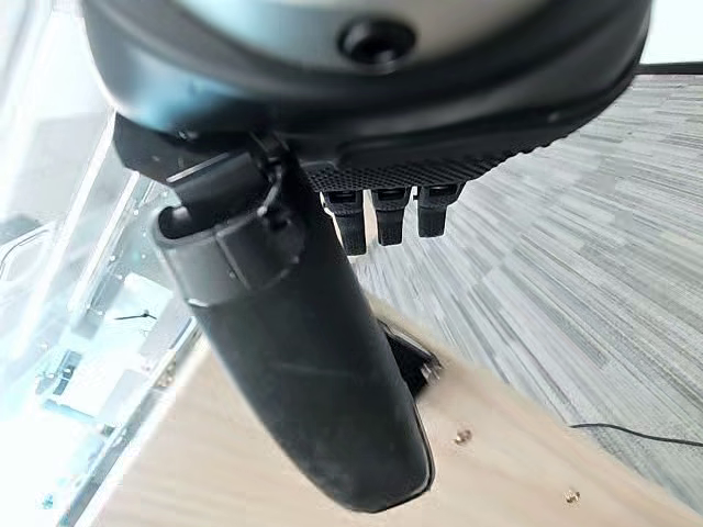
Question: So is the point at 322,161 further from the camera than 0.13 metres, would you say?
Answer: no

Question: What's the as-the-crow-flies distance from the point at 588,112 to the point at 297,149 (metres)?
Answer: 0.051 metres

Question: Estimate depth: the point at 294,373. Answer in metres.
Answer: 0.070 metres

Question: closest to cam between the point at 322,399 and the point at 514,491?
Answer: the point at 322,399

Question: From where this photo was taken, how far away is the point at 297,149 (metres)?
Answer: 0.060 metres

